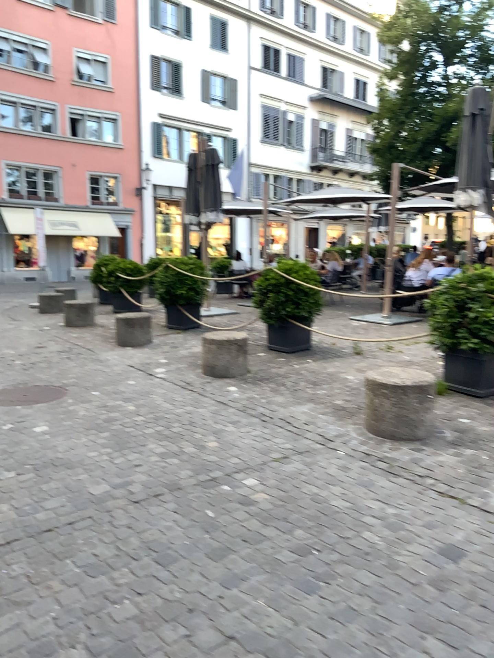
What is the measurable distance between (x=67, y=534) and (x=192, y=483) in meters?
0.78

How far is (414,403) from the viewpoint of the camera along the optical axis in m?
3.84

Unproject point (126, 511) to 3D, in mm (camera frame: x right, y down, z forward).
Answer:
(-598, 948, 2748)

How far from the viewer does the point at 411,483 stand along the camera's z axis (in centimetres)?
315

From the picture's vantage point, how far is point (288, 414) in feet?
14.8

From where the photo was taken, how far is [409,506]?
2852 millimetres

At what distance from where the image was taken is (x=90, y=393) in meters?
4.98

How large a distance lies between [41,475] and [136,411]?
1.35m

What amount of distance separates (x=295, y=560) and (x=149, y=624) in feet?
2.24

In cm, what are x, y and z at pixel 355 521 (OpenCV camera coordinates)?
(53, 97, 268)

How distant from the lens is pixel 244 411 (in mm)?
4562

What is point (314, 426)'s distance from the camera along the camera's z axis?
4.17 meters

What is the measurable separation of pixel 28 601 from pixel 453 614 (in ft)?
5.13

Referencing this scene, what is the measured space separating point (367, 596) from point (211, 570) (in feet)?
2.05

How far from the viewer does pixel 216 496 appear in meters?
2.94

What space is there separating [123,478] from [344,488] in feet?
4.11

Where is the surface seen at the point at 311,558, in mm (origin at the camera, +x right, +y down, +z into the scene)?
(279, 1008, 2348)

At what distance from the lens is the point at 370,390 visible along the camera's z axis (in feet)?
12.8
